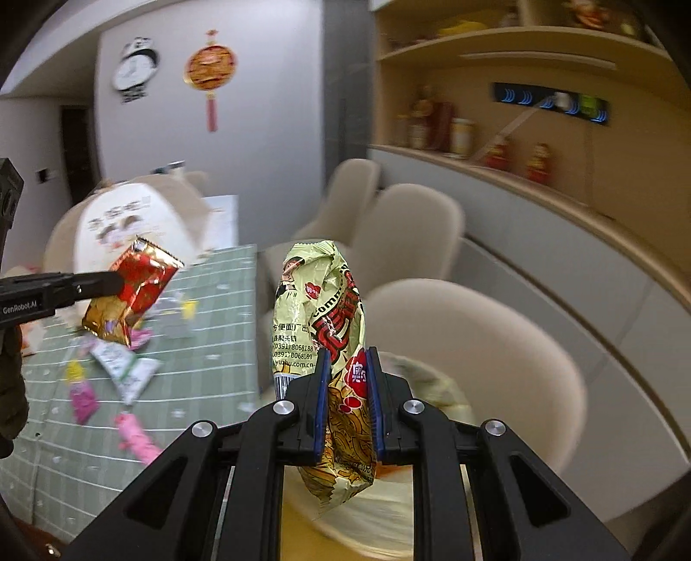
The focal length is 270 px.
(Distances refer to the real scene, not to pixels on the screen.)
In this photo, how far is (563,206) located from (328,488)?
0.69 m

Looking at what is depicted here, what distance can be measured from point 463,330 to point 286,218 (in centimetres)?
202.8

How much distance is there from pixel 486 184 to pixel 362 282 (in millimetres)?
555

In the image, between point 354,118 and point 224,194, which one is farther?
point 224,194

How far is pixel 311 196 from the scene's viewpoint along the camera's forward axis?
82.10 inches

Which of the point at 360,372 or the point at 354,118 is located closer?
the point at 360,372

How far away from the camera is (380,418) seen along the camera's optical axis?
0.241 ft

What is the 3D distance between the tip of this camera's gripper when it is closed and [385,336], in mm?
237

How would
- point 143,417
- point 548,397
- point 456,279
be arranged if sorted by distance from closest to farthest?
point 548,397 → point 143,417 → point 456,279

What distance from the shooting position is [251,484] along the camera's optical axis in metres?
0.04

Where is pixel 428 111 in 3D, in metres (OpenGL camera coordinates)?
(0.393, 0.856, -1.027)

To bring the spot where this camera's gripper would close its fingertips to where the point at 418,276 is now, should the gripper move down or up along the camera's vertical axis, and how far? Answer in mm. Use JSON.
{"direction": "up", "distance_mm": 75}

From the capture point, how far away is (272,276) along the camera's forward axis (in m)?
1.20

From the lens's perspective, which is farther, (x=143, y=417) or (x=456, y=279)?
(x=456, y=279)

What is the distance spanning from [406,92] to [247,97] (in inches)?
46.17

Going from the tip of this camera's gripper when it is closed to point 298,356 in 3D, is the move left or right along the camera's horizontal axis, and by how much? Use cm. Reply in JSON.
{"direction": "left", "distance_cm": 2.3}

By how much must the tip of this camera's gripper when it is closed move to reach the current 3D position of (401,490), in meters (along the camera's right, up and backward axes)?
(0.046, -0.135, -0.049)

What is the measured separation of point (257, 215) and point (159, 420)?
1977mm

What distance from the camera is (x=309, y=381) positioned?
0.09 metres

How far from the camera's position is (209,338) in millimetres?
391

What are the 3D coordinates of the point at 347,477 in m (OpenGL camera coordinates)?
(0.000, -0.076, -0.089)

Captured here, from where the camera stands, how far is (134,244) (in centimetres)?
15.9

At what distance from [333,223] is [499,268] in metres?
0.92

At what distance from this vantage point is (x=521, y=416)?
0.24m

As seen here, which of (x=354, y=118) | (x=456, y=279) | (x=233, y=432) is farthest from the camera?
(x=354, y=118)

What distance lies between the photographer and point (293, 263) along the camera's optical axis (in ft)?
0.48

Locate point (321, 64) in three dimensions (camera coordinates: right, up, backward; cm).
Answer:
(-18.5, 170.3, -147.4)
